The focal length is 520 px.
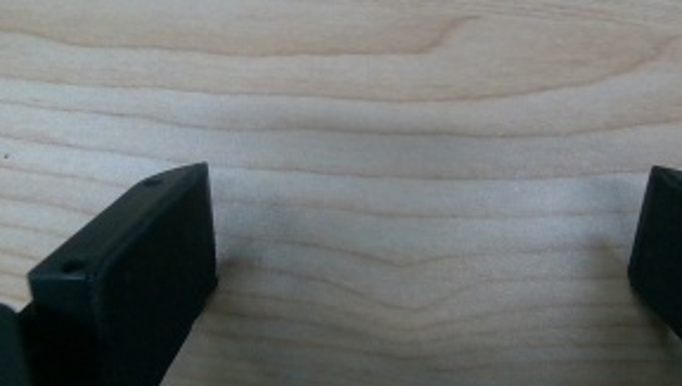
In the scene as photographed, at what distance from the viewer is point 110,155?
0.383 feet

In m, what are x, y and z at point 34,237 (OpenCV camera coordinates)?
(-0.063, 0.009, 0.109)

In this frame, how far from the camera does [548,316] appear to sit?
9.6 centimetres

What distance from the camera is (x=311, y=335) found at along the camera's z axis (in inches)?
3.85

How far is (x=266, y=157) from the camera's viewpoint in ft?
0.375

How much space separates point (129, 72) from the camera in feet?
0.415

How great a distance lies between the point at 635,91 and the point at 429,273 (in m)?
0.067

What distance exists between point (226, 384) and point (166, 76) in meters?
0.073

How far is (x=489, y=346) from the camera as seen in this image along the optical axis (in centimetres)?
9.5

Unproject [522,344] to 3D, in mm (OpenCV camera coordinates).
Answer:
(34, 28, 95)

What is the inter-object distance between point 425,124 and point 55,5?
102mm

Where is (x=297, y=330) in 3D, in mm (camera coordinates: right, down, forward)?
(-8, 26, 98)

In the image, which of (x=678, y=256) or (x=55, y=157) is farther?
(x=55, y=157)

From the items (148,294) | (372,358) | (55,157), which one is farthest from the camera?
(55,157)

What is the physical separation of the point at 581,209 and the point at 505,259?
0.066ft

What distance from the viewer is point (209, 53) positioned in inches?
5.03

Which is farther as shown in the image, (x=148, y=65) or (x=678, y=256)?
(x=148, y=65)

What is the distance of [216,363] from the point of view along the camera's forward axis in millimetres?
97

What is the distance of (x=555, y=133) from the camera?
0.113 m

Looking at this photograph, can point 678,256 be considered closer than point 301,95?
Yes

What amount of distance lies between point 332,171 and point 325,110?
1.6 cm

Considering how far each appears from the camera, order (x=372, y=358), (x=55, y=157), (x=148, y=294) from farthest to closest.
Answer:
1. (x=55, y=157)
2. (x=372, y=358)
3. (x=148, y=294)

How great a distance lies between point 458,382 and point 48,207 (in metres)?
0.090
